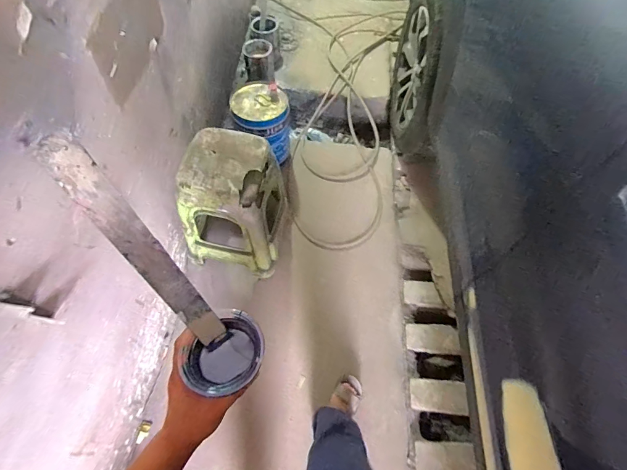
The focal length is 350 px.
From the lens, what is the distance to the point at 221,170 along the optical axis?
1191 mm

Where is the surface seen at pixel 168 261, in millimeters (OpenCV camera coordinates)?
(-147, 27, 352)

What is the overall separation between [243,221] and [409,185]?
102.7cm

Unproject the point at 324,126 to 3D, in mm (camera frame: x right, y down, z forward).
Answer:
(74, -703, 2255)

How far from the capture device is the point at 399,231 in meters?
1.684

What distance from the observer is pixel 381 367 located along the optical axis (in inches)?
52.47

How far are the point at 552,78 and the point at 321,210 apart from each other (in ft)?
3.795

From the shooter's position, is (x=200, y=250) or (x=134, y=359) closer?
(x=134, y=359)

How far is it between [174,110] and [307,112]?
1.020 metres

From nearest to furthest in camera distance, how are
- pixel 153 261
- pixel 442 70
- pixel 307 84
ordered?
1. pixel 153 261
2. pixel 442 70
3. pixel 307 84

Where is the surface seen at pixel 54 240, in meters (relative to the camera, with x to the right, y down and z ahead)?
(-0.570, 0.013, 0.765)

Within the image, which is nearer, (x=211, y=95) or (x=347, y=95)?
(x=211, y=95)

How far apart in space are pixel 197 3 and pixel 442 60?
3.524ft

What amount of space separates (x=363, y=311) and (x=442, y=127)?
2.531 feet

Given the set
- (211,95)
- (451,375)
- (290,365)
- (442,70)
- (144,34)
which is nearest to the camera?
(144,34)

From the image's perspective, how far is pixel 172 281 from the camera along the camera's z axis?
36.0 centimetres

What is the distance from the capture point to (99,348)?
96.3 cm

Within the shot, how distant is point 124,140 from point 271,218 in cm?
63.6

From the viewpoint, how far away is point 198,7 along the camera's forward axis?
151.3 centimetres

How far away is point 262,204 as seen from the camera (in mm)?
1235

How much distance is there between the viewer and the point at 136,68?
3.519ft

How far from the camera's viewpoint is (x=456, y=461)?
50.41 inches

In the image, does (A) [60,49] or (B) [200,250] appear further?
(B) [200,250]
